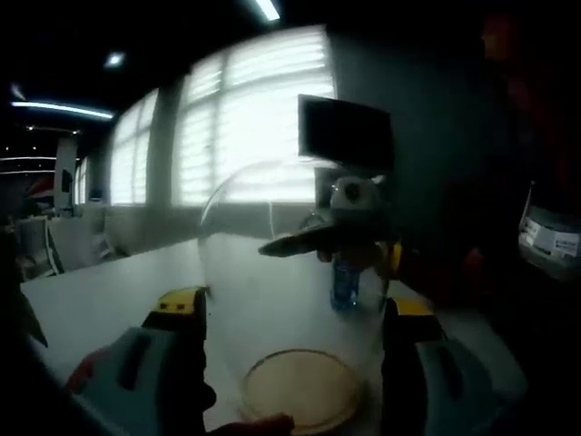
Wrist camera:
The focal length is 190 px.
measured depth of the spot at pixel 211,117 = 1.66 metres
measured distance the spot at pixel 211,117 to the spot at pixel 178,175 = 0.72 metres
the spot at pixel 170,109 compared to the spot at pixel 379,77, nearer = The spot at pixel 379,77
